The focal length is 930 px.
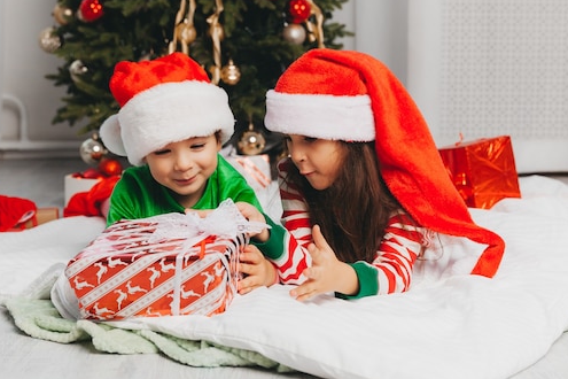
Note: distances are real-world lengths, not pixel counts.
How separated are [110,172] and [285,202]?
1196mm

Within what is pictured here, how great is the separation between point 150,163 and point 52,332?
329 mm

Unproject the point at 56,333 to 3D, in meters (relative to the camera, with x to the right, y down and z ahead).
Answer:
(-0.35, 0.22, 1.42)

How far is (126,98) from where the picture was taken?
157cm

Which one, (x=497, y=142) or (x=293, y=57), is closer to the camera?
(x=497, y=142)

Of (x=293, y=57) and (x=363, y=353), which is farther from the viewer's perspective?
(x=293, y=57)

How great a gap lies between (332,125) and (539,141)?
204cm

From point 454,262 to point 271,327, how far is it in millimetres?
493

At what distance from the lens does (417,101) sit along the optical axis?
3.30 meters

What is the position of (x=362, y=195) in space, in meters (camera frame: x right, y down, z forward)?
(0.13, 0.01, 1.54)

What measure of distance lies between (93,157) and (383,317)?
5.37 ft

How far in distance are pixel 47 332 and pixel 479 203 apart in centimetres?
115

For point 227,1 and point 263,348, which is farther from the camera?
point 227,1

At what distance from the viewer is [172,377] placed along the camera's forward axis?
1269 millimetres

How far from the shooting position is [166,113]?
152 cm

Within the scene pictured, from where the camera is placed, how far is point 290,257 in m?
1.55

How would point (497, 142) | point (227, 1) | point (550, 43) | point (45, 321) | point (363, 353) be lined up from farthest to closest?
point (550, 43) → point (227, 1) → point (497, 142) → point (45, 321) → point (363, 353)

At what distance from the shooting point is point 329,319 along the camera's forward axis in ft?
4.29

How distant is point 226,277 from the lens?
4.60 feet

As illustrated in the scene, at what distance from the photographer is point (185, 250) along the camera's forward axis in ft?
4.44

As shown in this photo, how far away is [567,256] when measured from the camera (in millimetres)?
1656

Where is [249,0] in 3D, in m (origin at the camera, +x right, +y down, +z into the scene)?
(-0.11, -0.58, 2.87)

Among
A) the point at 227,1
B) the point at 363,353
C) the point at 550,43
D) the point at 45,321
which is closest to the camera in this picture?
the point at 363,353
